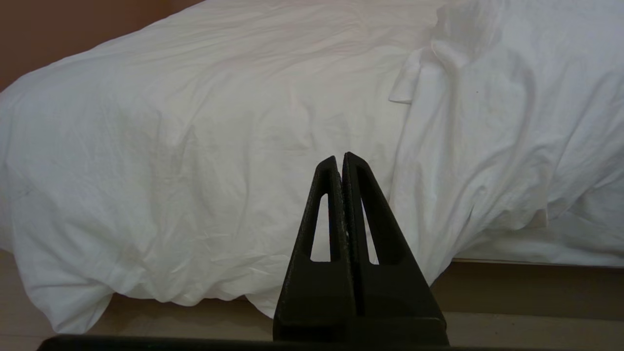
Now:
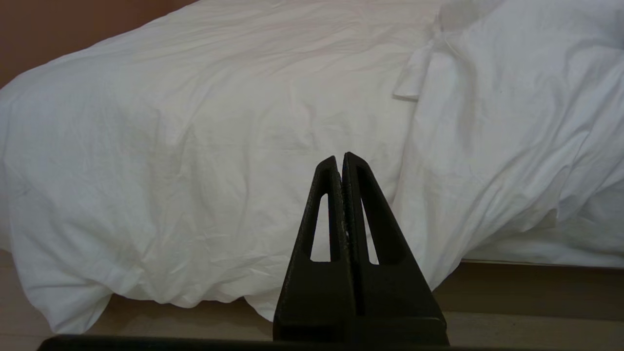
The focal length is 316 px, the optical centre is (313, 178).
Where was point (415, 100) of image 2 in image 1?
[409, 103]
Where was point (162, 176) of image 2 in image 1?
[163, 176]
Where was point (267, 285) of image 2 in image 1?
[268, 284]
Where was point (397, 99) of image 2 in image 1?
[393, 101]
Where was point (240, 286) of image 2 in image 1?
[240, 285]
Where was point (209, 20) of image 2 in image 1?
[209, 22]
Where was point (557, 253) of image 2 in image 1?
[554, 252]
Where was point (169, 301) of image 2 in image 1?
[171, 300]
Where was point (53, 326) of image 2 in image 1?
[55, 326]
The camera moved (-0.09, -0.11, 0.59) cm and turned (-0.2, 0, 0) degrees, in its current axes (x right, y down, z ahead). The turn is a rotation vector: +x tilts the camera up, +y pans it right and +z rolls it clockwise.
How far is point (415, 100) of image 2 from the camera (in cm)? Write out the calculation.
Match in image 1: (409, 103)
Lens distortion: small
Without the rotation = (409, 103) rotated by (0.2, 0, 0) degrees = (409, 102)
Shift in x = 409 - 415 = -6 px, too small to triangulate
Estimated depth ≈ 47.8 cm
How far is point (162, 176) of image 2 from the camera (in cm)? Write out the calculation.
Match in image 1: (163, 176)
Lens distortion: small
Without the rotation = (163, 176) rotated by (0.2, 0, 0) degrees = (163, 175)
Shift in x = 163 - 162 = 1 px, too small to triangulate
Estimated depth ≈ 49.3 cm
